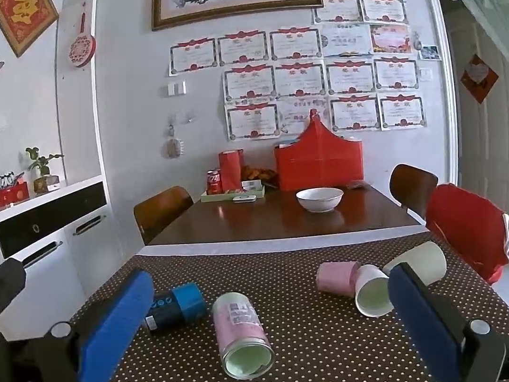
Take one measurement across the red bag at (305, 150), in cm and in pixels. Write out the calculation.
Actual size ≈ 42.1 cm
Endpoints: (274, 153), (361, 145)
Apparent size = sqrt((361 - 274)^2 + (153 - 145)^2) = 87 px
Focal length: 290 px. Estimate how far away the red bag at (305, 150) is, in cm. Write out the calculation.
Depth = focal length * actual size / apparent size = 290 * 42.1 / 87 = 140.3 cm
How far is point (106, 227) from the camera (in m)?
1.617
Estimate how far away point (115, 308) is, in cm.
8.1
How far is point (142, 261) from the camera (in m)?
0.730
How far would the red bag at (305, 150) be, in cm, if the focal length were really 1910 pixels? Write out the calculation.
Depth = focal length * actual size / apparent size = 1910 * 42.1 / 87 = 924.3 cm
